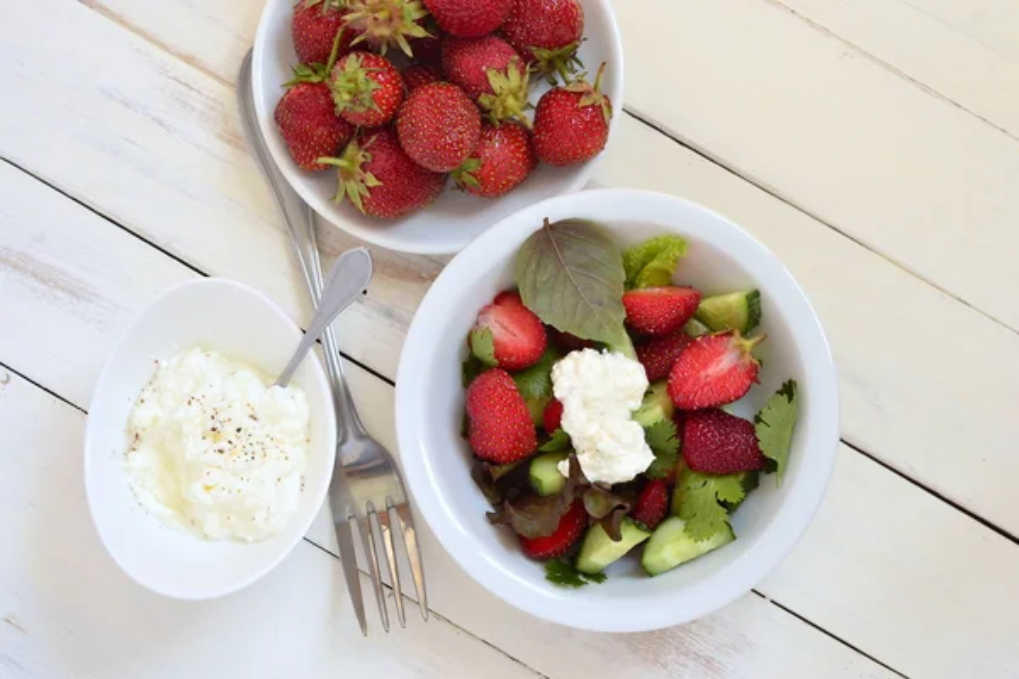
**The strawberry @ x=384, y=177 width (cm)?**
2.8 cm.

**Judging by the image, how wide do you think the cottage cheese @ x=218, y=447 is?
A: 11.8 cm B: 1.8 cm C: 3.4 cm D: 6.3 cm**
D: 6.3 cm

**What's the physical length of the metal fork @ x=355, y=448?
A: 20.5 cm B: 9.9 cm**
A: 20.5 cm

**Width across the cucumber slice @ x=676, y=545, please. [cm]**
1.5 cm.

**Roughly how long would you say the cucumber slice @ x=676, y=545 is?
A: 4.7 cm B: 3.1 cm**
B: 3.1 cm

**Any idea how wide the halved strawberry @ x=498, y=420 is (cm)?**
2.0 cm.

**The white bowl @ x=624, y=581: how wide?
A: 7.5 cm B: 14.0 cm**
B: 14.0 cm

